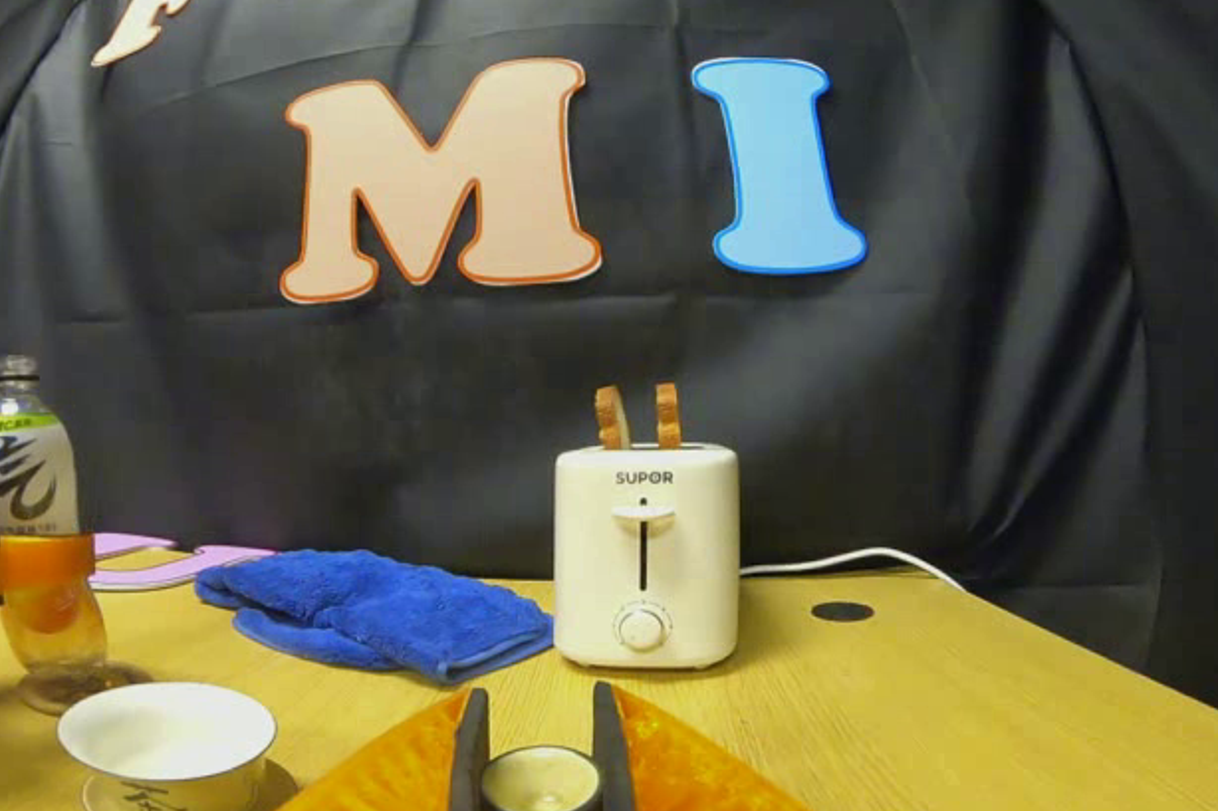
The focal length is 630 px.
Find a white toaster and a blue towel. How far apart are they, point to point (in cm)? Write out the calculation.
White toaster: at (649, 500), depth ~ 40.6 cm
Blue towel: at (358, 609), depth ~ 47.8 cm
Offset in the image plane ~ 24.9 cm
Depth offset = 47.8 - 40.6 = 7.2 cm
Straight-line distance = sqrt(offset in the image plane**2 + depth offset**2) = sqrt(24.9**2 + 7.2**2) = 25.9 cm
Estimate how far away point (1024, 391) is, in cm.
52.3
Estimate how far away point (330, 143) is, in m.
0.719
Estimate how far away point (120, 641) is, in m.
0.416
